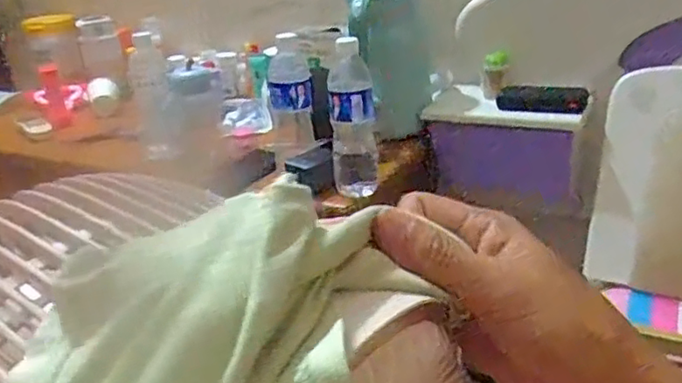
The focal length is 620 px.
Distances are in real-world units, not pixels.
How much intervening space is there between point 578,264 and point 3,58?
4.787 feet

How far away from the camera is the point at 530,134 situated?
993 millimetres

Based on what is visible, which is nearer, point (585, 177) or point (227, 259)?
point (227, 259)

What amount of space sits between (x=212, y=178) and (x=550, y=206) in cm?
56.1

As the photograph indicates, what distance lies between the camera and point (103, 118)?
1.226 meters

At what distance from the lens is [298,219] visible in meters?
0.201

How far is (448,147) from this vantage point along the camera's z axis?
1094mm

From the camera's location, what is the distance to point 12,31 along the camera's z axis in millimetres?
1553

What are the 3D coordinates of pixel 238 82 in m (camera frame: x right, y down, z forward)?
(-0.213, -0.225, 1.279)

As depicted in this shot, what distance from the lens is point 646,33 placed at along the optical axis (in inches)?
36.96

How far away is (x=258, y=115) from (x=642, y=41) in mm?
653

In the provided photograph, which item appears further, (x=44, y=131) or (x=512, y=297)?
(x=44, y=131)

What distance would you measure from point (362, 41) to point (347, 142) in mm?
168

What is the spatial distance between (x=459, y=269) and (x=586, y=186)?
0.762 m

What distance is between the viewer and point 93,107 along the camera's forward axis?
1.221 m

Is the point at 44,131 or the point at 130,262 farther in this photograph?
the point at 44,131

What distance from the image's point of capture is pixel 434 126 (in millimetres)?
1099

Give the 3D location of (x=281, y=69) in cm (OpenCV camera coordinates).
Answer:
(-8.7, -17.7, 89.8)

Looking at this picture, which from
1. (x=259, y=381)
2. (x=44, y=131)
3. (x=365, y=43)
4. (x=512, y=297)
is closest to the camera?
(x=259, y=381)

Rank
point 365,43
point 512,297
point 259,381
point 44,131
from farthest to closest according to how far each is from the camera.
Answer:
point 44,131 → point 365,43 → point 512,297 → point 259,381

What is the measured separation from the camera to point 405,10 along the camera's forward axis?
3.179ft

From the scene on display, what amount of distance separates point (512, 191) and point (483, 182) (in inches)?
2.72

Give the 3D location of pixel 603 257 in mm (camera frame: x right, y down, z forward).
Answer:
(403, 101, 947)
